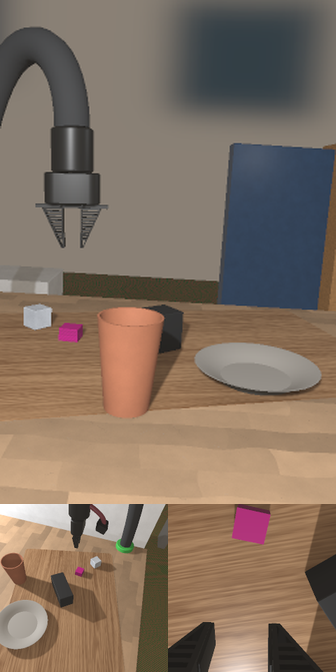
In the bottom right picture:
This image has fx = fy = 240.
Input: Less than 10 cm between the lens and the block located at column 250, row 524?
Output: nope
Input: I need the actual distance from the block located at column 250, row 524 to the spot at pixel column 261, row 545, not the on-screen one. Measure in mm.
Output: ~37 mm
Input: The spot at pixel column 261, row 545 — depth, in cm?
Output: About 25.5 cm.
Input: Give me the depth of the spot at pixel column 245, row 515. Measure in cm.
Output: It's roughly 22.0 cm from the lens.
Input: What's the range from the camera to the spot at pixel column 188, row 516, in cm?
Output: Somewhere near 24.3 cm.
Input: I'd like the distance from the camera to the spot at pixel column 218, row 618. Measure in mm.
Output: Approximately 302 mm.
